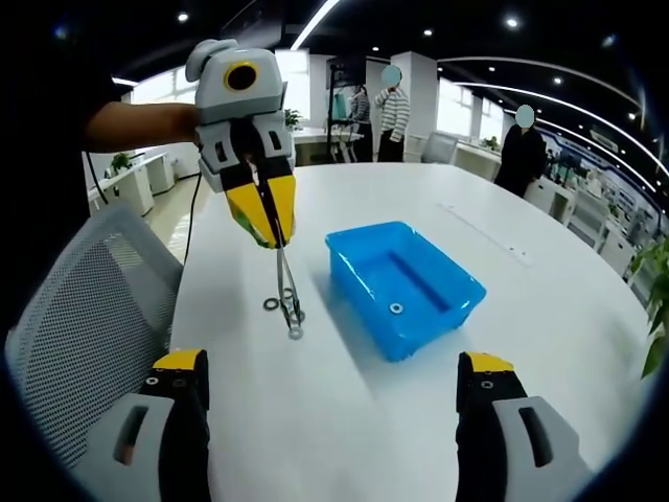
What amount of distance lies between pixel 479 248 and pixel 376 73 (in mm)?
4772

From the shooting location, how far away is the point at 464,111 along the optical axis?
3.914 m

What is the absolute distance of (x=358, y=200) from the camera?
1.675 feet

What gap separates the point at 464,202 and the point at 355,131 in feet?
6.626

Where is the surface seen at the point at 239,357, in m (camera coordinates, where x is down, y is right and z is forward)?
(0.099, -0.094, 0.186)

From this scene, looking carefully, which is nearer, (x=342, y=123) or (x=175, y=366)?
(x=175, y=366)

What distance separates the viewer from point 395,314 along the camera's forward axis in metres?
0.234

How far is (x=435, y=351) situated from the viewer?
196mm

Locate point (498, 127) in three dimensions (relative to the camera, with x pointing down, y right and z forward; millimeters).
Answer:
(-3470, 4352, 3977)

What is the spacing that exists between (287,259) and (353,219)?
0.560ft

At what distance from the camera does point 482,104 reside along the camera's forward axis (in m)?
3.802

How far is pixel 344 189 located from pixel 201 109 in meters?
0.470

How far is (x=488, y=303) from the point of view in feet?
0.803

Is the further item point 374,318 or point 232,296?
point 232,296

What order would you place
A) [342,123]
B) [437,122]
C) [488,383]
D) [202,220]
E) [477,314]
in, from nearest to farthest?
[488,383] → [477,314] → [202,220] → [342,123] → [437,122]

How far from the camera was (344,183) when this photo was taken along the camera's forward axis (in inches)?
24.53

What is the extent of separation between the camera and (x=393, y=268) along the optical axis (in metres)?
0.302
